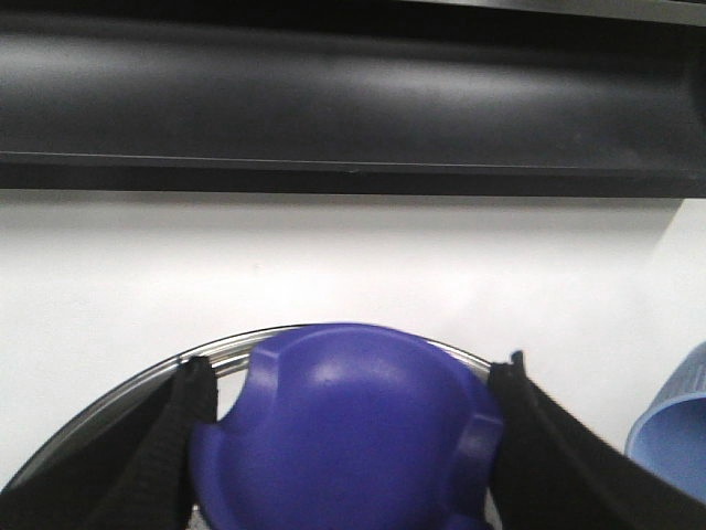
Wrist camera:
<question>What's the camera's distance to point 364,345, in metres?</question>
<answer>about 0.113 m</answer>
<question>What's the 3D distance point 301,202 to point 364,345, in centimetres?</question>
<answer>about 31.4 cm</answer>
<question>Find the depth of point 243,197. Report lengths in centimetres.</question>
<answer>about 41.1 cm</answer>
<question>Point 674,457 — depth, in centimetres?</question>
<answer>about 25.4 cm</answer>
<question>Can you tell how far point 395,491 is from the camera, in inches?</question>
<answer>about 3.8 in</answer>
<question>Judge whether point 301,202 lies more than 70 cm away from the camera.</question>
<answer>no</answer>
